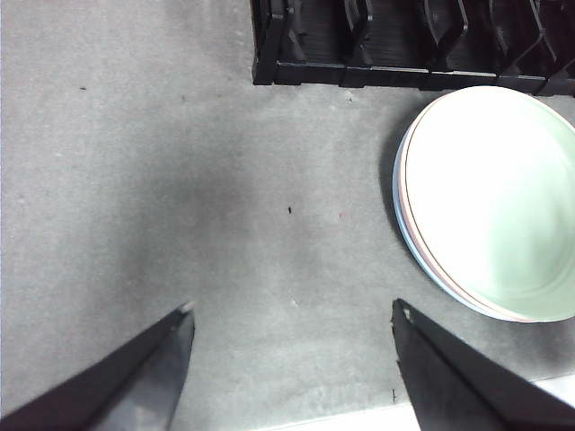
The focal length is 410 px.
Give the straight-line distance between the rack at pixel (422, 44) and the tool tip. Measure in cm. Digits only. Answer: 34.6
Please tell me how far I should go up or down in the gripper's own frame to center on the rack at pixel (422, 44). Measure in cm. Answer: up: 8.7
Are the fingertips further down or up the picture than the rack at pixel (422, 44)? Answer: down
